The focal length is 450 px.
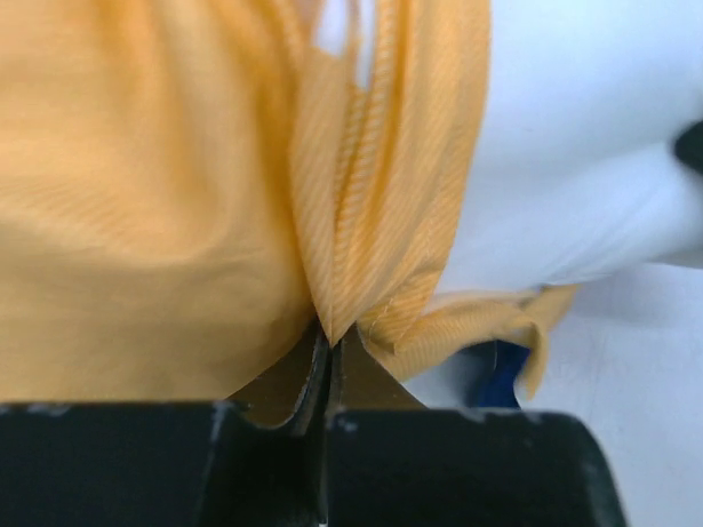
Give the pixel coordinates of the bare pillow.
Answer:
[585, 162]

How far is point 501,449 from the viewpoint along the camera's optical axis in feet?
0.102

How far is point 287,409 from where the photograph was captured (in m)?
0.072

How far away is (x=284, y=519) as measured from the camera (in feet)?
0.199

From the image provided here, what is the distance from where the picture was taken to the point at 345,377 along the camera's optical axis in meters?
0.089

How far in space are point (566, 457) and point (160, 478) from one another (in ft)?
0.091

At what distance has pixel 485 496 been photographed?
2.9 cm

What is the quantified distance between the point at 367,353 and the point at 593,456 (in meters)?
0.075

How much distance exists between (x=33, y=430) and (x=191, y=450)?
0.012m

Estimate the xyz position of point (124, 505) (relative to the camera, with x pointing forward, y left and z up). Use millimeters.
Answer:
(29, 15, -16)

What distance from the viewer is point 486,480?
0.098ft

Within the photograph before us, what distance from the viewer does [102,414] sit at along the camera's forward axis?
0.034 meters

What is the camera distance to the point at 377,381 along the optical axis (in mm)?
87

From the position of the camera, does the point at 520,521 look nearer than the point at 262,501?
Yes

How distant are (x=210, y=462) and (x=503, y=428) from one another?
2.1cm

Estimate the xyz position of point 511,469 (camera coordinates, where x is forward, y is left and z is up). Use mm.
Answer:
(30, -11, -14)

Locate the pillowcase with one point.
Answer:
(368, 197)
